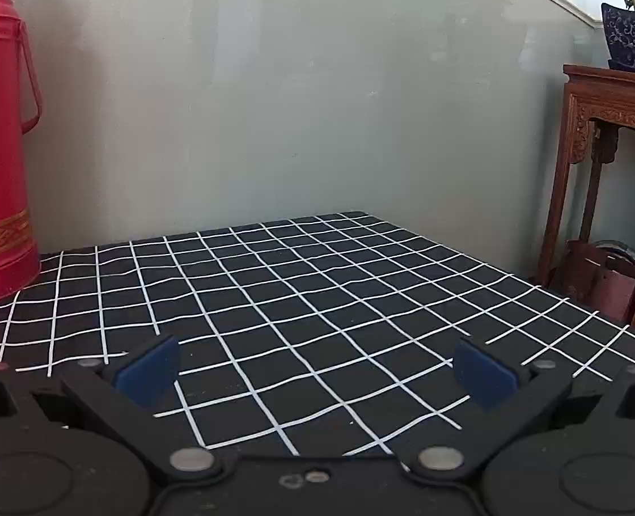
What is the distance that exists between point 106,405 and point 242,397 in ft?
0.65

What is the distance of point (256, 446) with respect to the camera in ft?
0.71

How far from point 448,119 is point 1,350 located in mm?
778

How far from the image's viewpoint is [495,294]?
40.3 cm

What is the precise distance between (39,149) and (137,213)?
16.0 cm

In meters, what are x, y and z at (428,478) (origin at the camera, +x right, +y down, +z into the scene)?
(0.016, 0.032, 0.053)

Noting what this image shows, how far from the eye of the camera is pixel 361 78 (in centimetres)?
63.0

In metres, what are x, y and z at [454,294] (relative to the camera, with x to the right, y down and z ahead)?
(0.136, 0.037, 0.404)

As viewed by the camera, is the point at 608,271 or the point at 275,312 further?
the point at 608,271

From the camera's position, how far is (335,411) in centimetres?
24.8

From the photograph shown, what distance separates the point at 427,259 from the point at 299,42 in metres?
0.36

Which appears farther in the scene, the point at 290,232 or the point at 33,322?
the point at 290,232

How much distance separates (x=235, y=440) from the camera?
0.721ft

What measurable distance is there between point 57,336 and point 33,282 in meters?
0.13

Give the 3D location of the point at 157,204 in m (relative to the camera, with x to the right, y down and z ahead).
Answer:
(-0.214, -0.070, 0.535)

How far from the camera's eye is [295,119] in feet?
1.96

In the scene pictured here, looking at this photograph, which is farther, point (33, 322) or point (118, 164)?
point (118, 164)

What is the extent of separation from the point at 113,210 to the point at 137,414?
50.4cm

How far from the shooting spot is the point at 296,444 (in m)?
0.22

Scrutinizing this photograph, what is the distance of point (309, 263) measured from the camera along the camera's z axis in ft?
1.56

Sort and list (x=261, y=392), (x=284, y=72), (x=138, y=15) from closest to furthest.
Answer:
1. (x=261, y=392)
2. (x=138, y=15)
3. (x=284, y=72)

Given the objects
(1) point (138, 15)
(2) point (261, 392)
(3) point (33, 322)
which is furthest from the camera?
(1) point (138, 15)

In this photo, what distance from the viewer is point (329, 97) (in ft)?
2.01
